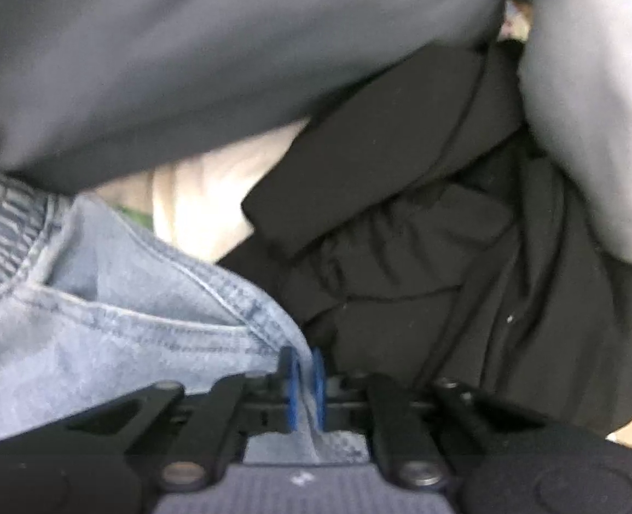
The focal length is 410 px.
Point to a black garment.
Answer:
(444, 229)

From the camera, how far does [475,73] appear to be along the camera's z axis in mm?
174

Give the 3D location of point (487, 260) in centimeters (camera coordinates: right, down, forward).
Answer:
(7.7, 0.1, 17.2)

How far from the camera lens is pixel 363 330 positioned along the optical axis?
0.559 ft

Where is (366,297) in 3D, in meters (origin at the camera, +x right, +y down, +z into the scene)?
(0.021, 0.017, 0.173)

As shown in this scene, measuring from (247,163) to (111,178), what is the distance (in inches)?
2.70

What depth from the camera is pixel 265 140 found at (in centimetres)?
20.0

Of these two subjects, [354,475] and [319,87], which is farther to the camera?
[319,87]

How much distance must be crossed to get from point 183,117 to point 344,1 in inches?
3.41

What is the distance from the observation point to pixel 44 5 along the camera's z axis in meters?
0.098

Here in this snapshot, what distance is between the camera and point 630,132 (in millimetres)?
127

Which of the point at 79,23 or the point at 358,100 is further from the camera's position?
the point at 358,100

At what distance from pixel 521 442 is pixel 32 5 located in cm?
18.6

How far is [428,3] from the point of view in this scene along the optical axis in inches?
5.92

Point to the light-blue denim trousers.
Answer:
(104, 311)

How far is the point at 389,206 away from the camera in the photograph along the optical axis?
0.583ft

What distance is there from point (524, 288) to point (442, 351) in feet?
0.156

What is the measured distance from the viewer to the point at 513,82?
0.577ft

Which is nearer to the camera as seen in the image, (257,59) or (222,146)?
(257,59)
